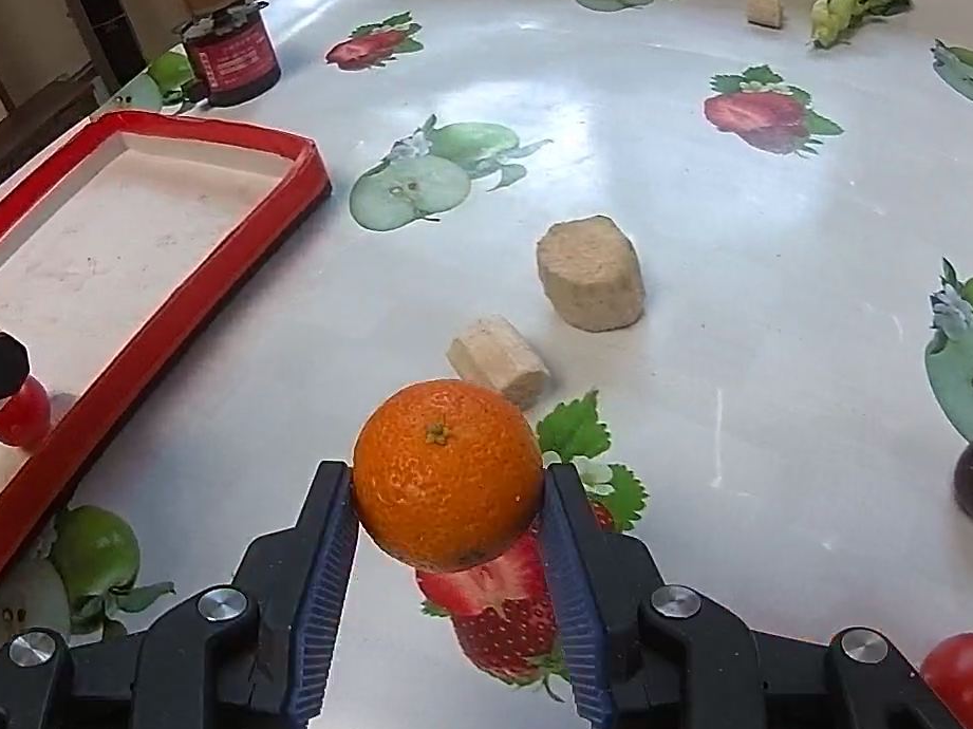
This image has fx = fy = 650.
[request] Planning a pinch grasp on the small orange mandarin at <446, 470>: how wide is it? Answer in inches. Leave out the unit.
[reply] 1.3
[request] I need the actual distance from the tray at <123, 241> to the small orange mandarin at <446, 470>, not the on-screen one. Answer in inches. Leave out the unit.
[reply] 11.2
[request] Okay, the tray at <123, 241> versus the small orange mandarin at <446, 470>: which one's closer to the camera?
[reply] small orange mandarin
